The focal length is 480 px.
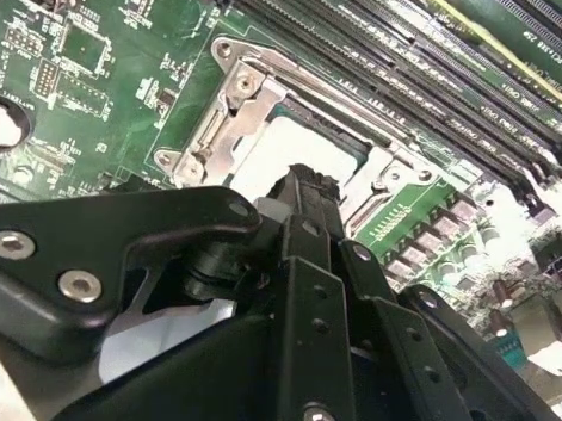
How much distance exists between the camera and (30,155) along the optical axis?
20.8cm

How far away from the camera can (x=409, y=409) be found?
2.96 inches

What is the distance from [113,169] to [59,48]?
0.179 ft

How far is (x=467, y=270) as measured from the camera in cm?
22.6

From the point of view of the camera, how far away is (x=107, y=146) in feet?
0.66

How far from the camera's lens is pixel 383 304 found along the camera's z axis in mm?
99

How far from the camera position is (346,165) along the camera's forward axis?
189 millimetres

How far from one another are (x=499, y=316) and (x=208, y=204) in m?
0.19

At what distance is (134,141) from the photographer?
0.20 m

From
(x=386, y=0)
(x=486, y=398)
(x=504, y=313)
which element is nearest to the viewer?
(x=486, y=398)

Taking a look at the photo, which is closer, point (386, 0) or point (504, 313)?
point (386, 0)

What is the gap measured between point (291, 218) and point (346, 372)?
52 mm

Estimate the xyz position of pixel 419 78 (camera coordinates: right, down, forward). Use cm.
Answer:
(4.9, -4.7, 17.0)

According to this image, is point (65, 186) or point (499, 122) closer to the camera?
point (499, 122)

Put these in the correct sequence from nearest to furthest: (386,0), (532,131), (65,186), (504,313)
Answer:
1. (386,0)
2. (532,131)
3. (65,186)
4. (504,313)

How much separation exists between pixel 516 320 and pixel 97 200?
0.22 metres

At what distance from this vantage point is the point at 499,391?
0.10 meters

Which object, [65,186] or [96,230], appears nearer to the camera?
[96,230]

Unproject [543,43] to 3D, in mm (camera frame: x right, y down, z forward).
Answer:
(88, -56, 159)

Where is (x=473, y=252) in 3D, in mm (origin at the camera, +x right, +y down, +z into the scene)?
(86, 19, 212)

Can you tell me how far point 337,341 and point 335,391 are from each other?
11 millimetres

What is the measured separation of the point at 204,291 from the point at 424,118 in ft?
0.37

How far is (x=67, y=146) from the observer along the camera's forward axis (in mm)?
203
